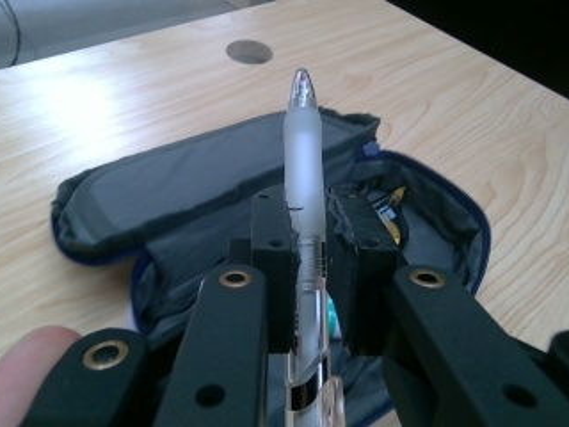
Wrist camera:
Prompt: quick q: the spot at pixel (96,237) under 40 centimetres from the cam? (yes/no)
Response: Yes.

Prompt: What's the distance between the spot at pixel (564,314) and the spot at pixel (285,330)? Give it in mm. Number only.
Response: 255

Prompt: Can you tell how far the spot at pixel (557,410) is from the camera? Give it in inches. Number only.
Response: 1.9

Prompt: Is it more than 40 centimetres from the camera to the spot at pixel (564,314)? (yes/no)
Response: No.

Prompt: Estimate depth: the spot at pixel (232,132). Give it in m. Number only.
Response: 0.288

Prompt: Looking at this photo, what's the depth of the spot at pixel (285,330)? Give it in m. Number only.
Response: 0.083

